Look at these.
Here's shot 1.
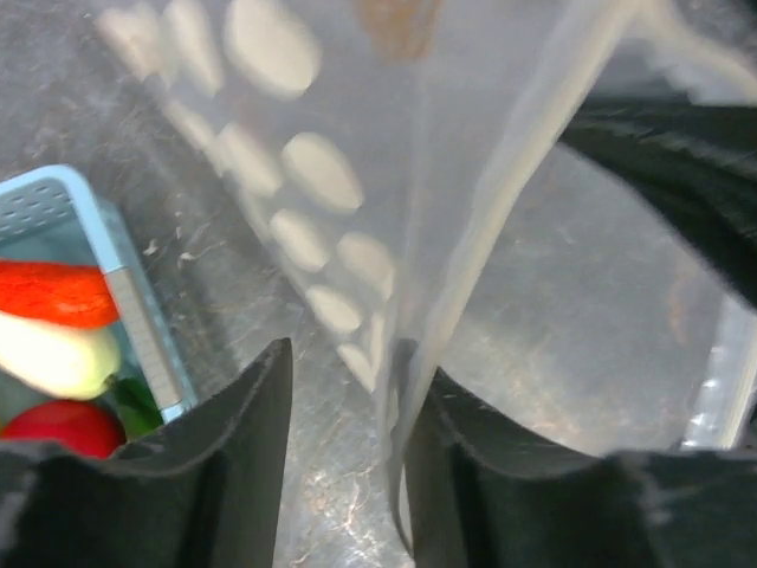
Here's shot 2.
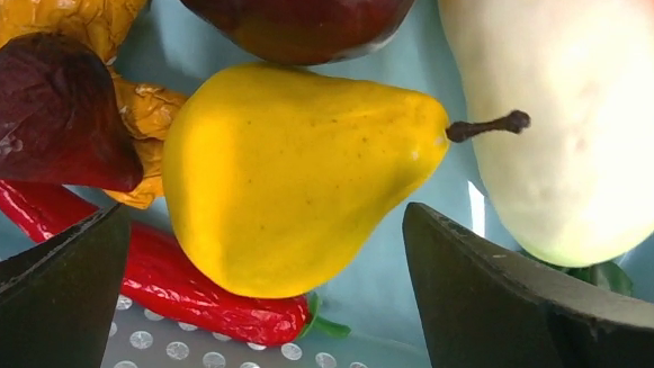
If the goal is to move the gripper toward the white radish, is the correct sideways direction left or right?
right
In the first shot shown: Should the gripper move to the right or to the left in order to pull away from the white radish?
right
